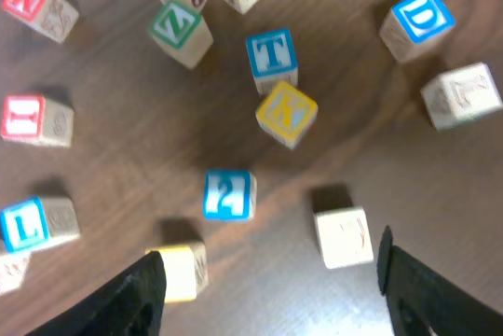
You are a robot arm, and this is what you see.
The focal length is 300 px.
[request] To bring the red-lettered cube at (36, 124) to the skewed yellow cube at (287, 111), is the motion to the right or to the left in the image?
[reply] right
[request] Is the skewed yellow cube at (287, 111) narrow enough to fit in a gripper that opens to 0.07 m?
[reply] yep
